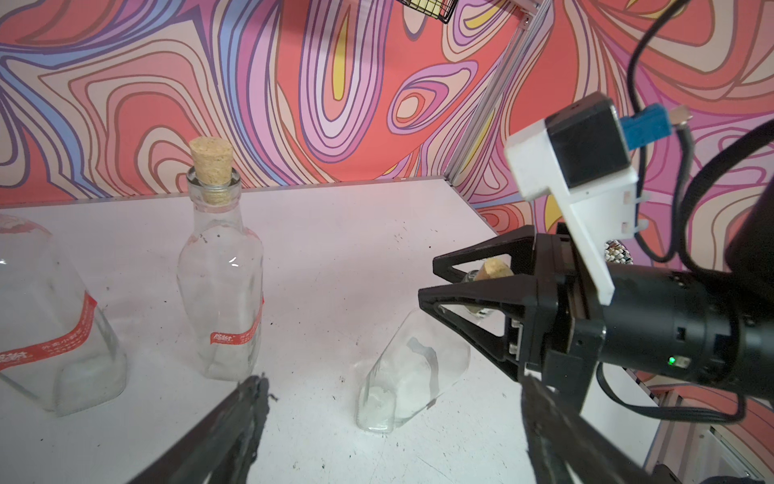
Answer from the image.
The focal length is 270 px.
left or right from the fingertips to the corked bottle at (221, 256): left
the red label at (227, 338) depth along approach from fingertips: 0.125 m
the red label at (227, 338) horizontal offset from tool tip: left 0.152 m
